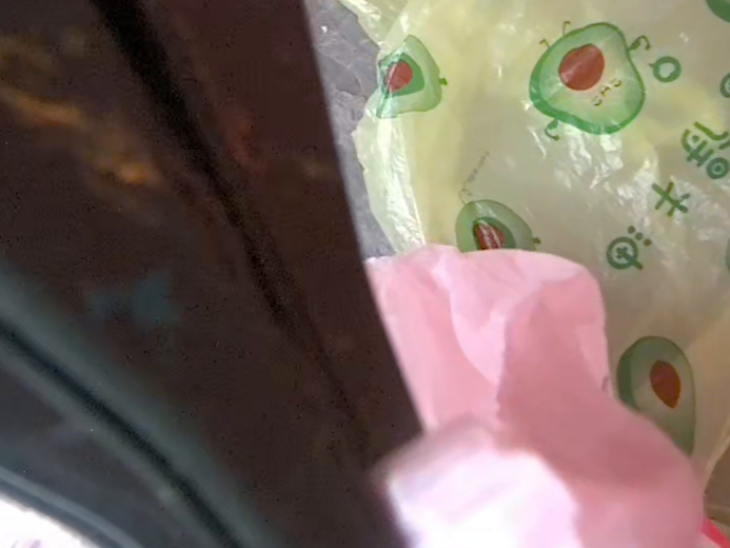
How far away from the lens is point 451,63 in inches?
15.20

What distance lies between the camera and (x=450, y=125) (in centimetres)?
38.5

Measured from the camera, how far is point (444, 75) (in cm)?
38.4

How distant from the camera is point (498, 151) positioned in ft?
1.297

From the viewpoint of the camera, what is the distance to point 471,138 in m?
0.391

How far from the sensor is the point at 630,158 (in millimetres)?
385

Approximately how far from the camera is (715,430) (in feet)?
1.123

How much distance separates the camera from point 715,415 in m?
0.344

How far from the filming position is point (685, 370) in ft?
1.168
